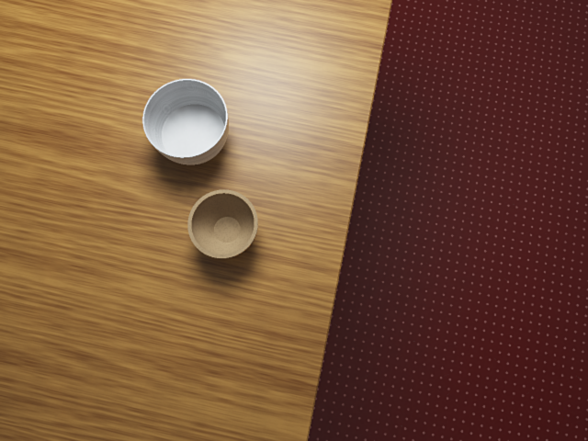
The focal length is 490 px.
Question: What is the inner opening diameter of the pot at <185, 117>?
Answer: 114mm

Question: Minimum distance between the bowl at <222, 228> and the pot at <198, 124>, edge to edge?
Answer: 51mm

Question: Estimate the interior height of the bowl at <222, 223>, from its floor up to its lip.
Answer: 42mm

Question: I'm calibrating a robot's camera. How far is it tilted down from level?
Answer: 77°

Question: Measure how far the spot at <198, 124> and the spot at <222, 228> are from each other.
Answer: 165mm

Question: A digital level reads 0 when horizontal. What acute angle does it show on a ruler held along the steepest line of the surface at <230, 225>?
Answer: 0°

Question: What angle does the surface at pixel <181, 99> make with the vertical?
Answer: 17°

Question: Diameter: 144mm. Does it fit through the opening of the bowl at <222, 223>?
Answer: nope

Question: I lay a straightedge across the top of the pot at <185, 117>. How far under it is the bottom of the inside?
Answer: 57mm

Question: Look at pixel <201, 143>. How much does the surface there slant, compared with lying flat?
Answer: 0°

